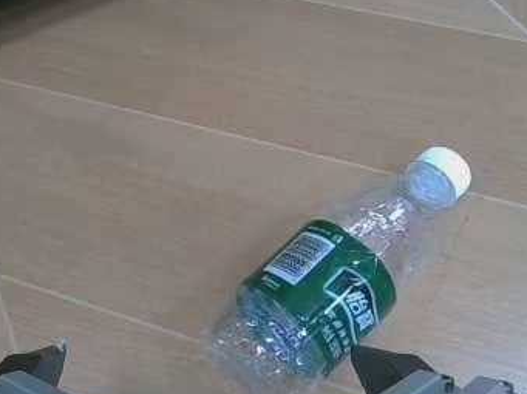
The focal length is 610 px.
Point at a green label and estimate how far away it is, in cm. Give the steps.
Pixel: (326, 278)
Opposite edges: (284, 247), (370, 330)
Span in the image = √((370 − 284)² + (330 − 247)²) = 120 px
Physical span ≈ 5.6 cm
Depth = focal length × physical span ÷ span in the image = 610 × 5.6 ÷ 120 = 28.5 cm
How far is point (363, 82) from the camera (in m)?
0.414
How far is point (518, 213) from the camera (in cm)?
35.4
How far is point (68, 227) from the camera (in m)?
0.374
